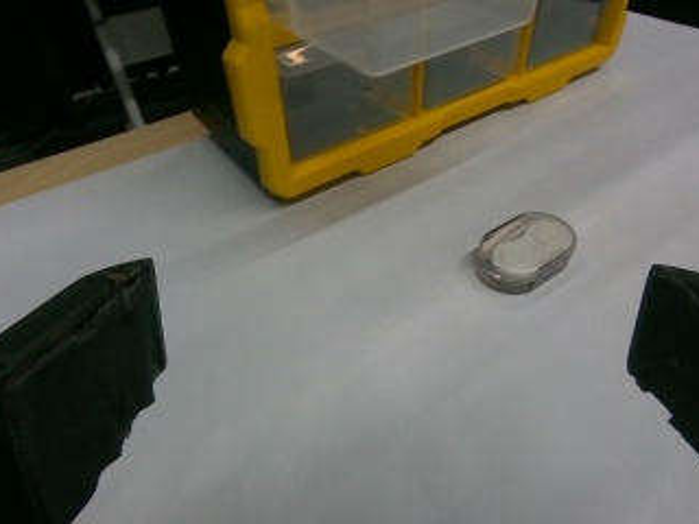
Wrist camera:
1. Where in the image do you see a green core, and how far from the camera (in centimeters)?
The camera can't see the green core from here.
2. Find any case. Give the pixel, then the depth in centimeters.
x=525, y=252, 27 cm
